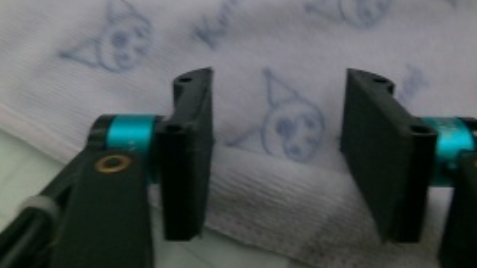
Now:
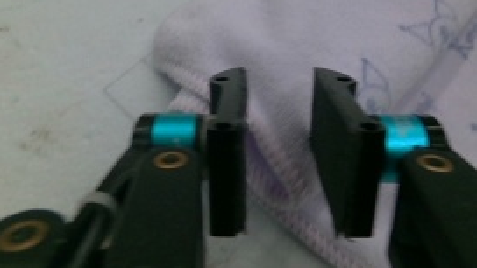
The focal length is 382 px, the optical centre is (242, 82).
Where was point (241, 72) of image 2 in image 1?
moved
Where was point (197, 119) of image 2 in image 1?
on the gripper
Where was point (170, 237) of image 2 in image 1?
on the gripper
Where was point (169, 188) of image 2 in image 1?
on the gripper
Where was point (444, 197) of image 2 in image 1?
on the gripper
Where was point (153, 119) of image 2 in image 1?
on the gripper
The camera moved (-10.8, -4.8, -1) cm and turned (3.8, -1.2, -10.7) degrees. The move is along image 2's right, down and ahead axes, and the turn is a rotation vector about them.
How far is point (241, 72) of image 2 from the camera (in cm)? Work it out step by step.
In image 1: it moved, so can't triangulate
Depth by eye ≈ 10.6 cm
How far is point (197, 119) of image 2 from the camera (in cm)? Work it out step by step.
In image 1: it moves with the camera, so can't triangulate
Depth by eye ≈ 8.3 cm
